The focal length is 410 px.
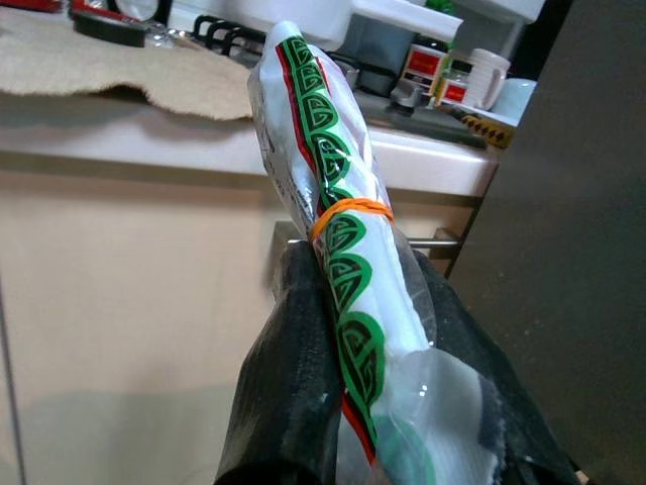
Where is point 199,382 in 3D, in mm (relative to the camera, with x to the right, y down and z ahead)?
(-119, 141, 398)

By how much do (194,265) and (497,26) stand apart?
914 mm

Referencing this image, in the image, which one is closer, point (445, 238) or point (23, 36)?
point (23, 36)

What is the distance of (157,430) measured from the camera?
412 millimetres

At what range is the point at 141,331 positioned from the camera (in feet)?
1.110

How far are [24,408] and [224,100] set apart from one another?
0.305 m

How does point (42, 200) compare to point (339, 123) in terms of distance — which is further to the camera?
point (42, 200)

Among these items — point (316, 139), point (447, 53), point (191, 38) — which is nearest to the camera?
point (316, 139)

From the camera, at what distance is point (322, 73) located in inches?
4.23

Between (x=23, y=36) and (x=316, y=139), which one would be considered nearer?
(x=316, y=139)

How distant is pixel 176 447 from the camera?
0.439m

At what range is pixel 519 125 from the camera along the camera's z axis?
34.8 centimetres

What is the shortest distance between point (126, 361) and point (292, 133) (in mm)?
322

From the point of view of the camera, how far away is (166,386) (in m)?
0.383

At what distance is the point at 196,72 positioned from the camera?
312mm

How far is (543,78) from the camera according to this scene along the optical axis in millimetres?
327

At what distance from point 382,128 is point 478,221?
0.426 feet

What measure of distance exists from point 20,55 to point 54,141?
52mm

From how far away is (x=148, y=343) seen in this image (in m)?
0.348

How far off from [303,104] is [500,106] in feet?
2.657

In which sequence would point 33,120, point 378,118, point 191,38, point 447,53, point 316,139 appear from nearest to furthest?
point 316,139, point 33,120, point 378,118, point 191,38, point 447,53

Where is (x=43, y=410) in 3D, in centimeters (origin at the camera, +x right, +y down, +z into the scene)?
(-23.4, 14.5, 34.3)

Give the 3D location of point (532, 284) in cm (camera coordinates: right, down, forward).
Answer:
(17.8, 3.8, 33.5)
